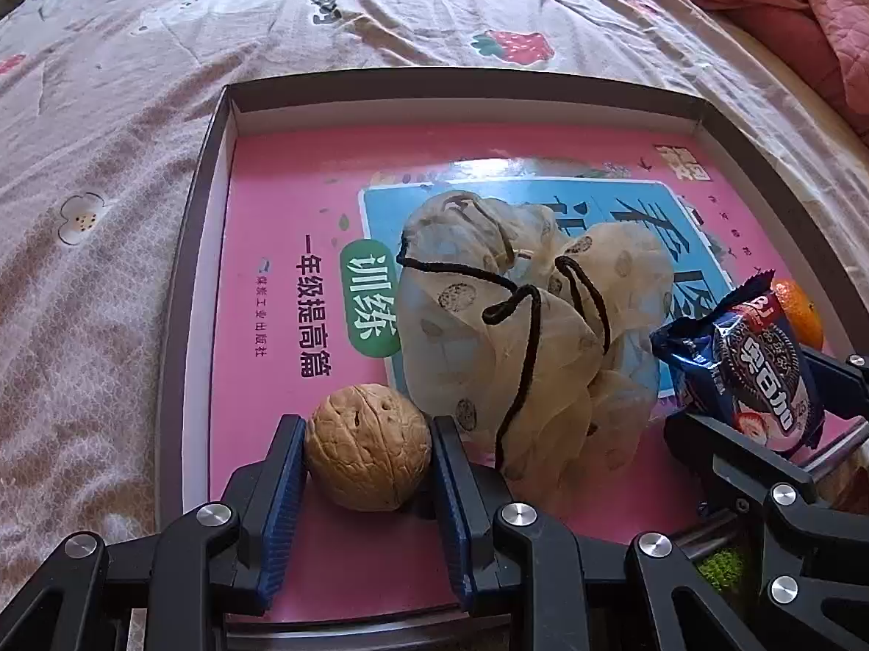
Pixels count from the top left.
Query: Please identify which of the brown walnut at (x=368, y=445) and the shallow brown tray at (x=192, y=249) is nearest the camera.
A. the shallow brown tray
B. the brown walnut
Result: B
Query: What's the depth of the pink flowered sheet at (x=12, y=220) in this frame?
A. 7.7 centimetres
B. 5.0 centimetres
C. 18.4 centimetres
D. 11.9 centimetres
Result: C
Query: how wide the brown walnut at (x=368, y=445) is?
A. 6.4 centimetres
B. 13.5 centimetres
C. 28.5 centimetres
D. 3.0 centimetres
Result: D
